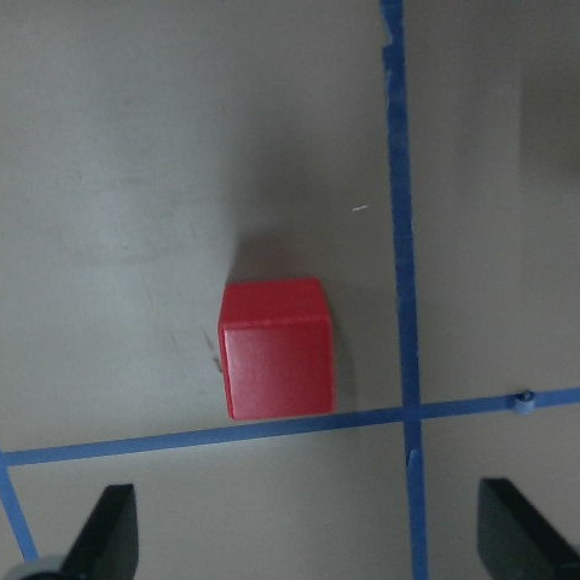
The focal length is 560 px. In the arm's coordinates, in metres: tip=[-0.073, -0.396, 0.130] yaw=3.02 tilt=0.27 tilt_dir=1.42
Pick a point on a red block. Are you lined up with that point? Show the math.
Red block: pixel (276, 344)
Spot straight below the gripper: (288, 344)
Gap right in the image ≈ -0.006 m
Gap up in the image ≈ -0.001 m
Image right, in the arm's axes = (cos(yaw), sin(yaw)) = (cos(3.02), sin(3.02)) = (-0.993, 0.121)
Image up, in the arm's axes = (-sin(yaw), cos(yaw)) = (-0.121, -0.993)
Move = gap right × image right + gap up × image up = -0.006 × (-0.993, 0.121) + (-0.001) × (-0.121, -0.993) = (0.006, 0.000) m
Target = tip + move = (-0.073, -0.396) + (0.006, 0.000) = (-0.067, -0.396) m
Distance to move = √(0.006² + 0.000²) = 0.006 m
Lined up (within 0.02 m)? 0.006 < 0.02, so yes
